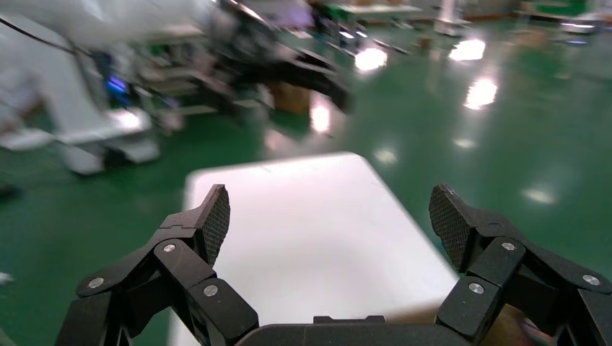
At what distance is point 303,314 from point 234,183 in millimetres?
492

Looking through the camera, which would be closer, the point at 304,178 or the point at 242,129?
the point at 304,178

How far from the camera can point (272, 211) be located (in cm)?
86.1

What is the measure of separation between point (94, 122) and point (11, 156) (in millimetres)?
1118

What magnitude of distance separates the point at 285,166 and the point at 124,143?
1.784 metres

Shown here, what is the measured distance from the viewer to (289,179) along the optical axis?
3.222 feet

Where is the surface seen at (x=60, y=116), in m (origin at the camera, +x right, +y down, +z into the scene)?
(-1.612, -0.392, 2.034)

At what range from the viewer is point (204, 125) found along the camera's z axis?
3.012 meters

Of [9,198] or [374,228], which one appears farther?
[9,198]

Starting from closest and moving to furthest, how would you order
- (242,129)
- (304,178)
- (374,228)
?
(374,228), (304,178), (242,129)

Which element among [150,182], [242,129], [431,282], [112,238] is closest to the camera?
[431,282]

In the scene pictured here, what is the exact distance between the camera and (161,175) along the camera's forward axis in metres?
2.311

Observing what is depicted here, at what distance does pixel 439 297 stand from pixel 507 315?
1.073ft

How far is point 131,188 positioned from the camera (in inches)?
85.80

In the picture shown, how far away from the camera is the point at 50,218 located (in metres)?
1.936

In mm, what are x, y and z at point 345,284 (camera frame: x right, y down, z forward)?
(78, 227, 661)

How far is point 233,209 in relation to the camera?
0.872 m

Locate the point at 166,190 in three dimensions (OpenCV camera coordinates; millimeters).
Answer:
(-976, 99, 2163)

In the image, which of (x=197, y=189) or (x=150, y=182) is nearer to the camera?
(x=197, y=189)

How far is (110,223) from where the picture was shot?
74.60 inches

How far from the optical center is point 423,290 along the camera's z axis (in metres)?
0.643

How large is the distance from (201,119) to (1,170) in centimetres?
158.0

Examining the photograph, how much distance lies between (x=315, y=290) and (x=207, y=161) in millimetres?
2007
